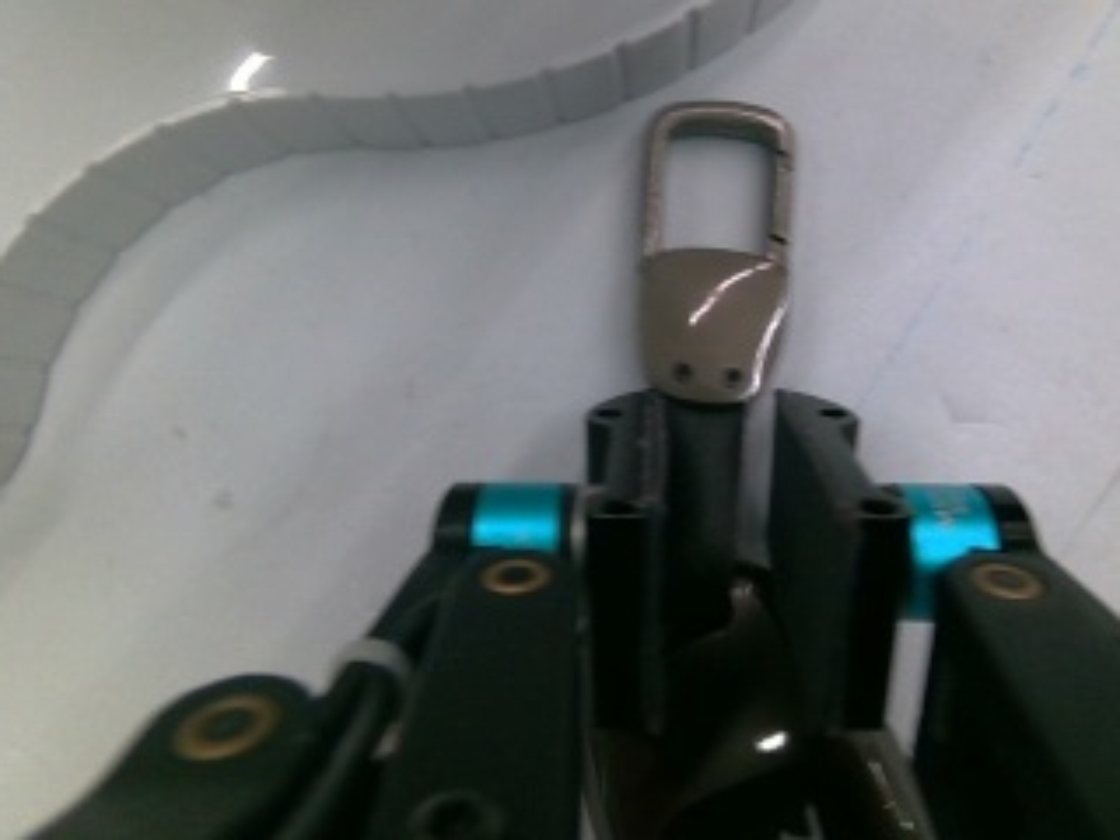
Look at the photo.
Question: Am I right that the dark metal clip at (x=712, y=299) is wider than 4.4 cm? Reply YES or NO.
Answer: NO

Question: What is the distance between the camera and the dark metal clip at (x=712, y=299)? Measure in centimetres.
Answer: around 9.2 cm

